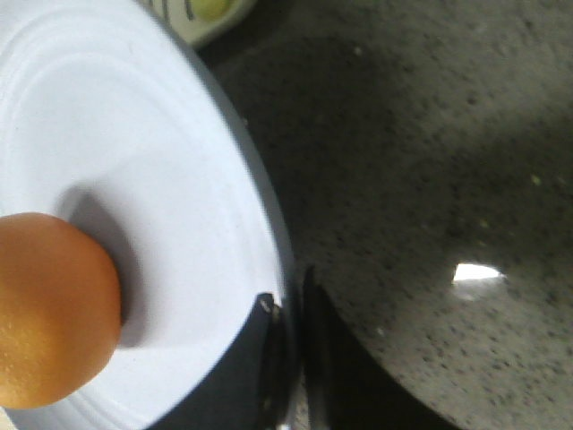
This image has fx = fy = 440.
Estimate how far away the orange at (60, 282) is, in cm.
15.9
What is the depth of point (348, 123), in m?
0.184
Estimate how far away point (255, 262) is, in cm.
13.7
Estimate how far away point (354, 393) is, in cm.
6.9
